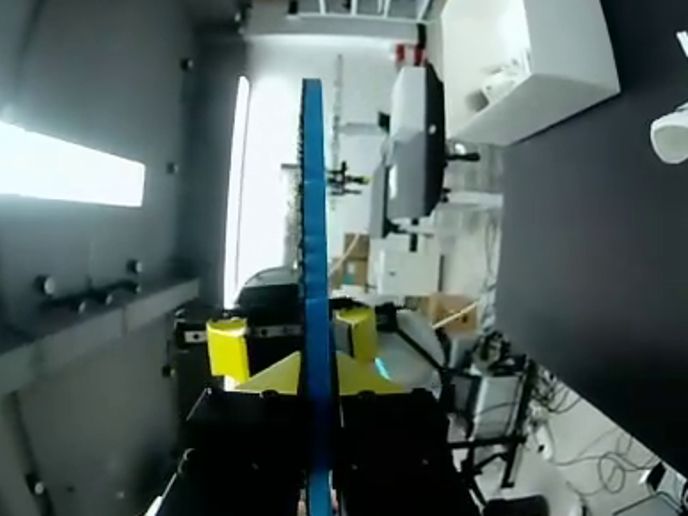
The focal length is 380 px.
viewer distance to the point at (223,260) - 502.2 centimetres
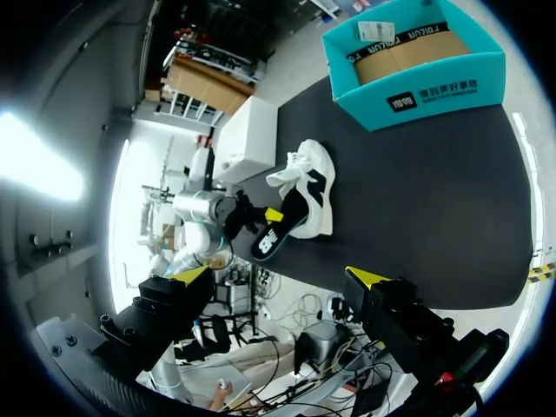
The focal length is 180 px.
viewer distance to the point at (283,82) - 230.0 centimetres
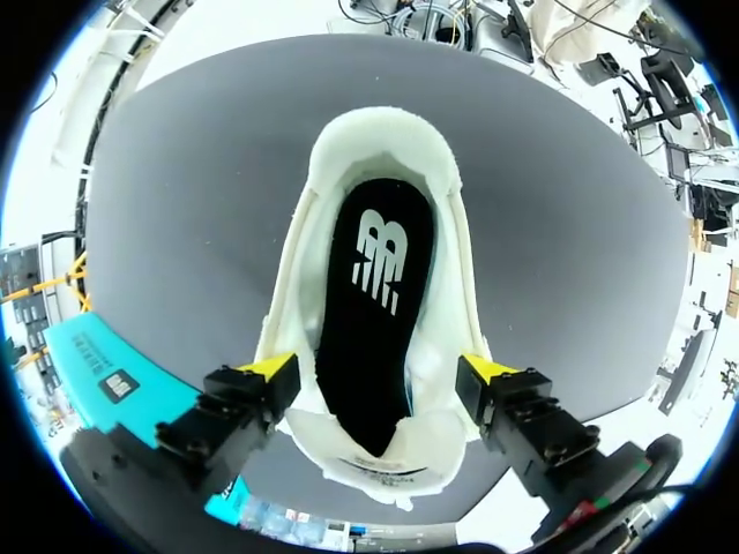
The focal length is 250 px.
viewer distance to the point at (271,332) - 9.6 centimetres
